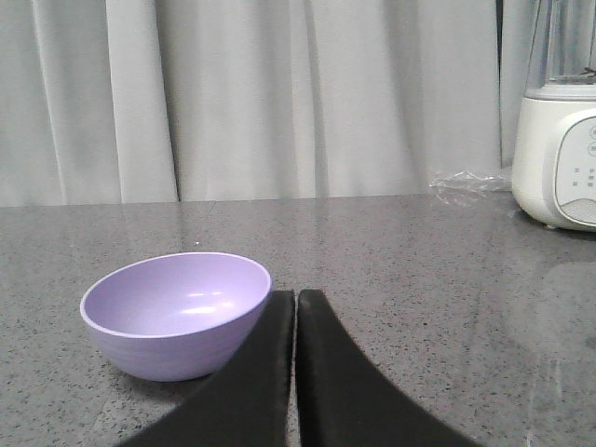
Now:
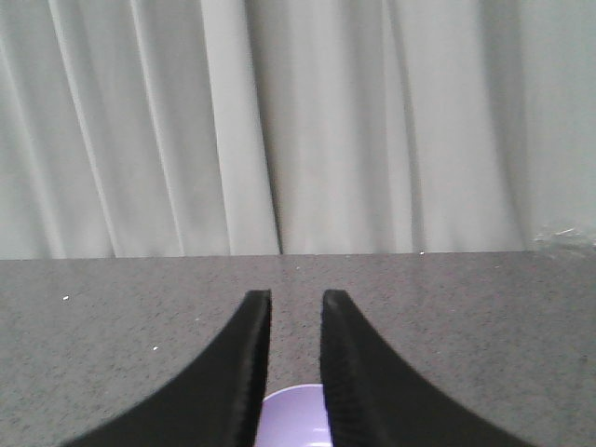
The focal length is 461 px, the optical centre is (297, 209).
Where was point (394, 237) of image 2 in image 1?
[298, 183]
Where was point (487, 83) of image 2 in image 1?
[383, 23]
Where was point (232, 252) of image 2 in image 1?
[124, 200]
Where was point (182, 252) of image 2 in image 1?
[64, 201]
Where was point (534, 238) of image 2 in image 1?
[429, 184]
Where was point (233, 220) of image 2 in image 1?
[126, 162]
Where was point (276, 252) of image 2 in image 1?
[173, 199]
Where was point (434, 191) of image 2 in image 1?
[336, 135]
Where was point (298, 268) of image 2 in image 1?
[197, 210]
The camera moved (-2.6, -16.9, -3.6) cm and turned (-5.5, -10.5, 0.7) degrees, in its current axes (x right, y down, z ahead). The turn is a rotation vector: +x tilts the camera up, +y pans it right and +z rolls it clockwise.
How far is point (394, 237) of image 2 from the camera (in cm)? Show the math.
Match in image 1: (298, 183)
Lens distortion: small
With the camera's turn undone = (298, 183) rotated by (5.5, 10.5, -0.7) degrees = (383, 137)
Disparity in y = 137 - 237 = -100 px
Pixels from centre = 137 - 209 = -72 px
Depth = (focal length · move down - pixels from centre · move ahead) / disparity = (461 · (-16.9) - (-72) · (-3.6)) / (-100) = (-7790.9 - 259.2) / (-100) = -8050.1 / (-100) = 80.5 cm
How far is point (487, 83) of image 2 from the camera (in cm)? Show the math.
Match in image 1: (383, 23)
Lens distortion: small
With the camera's turn undone = (383, 23) rotated by (5.5, 10.5, -0.7) degrees = (478, -45)
Disparity in y = -45 - 83 = -128 px
Pixels from centre = -45 - 209 = -254 px
Depth = (focal length · move down - pixels from centre · move ahead) / disparity = (461 · (-16.9) - (-254) · (-3.6)) / (-128) = (-7790.9 - 914.4) / (-128) = -8705.3 / (-128) = 68.0 cm
